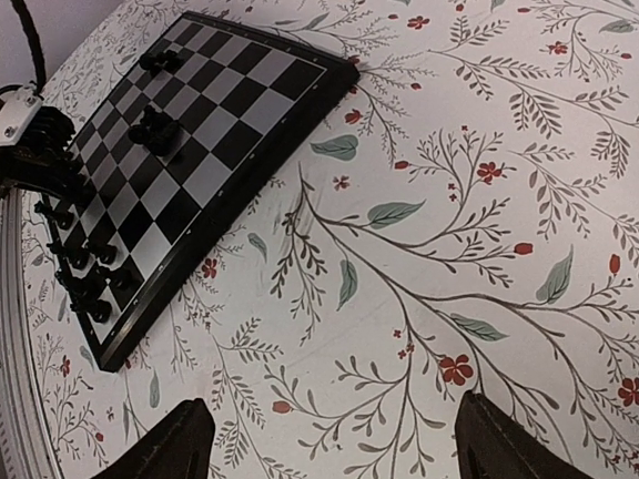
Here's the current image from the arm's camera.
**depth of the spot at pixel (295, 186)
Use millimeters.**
238

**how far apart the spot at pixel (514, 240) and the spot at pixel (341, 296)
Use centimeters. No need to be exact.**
10

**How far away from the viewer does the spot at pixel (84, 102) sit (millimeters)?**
441

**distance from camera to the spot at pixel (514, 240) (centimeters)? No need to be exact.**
17

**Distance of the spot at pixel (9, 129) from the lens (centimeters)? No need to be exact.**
18

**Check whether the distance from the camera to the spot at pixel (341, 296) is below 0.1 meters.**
no

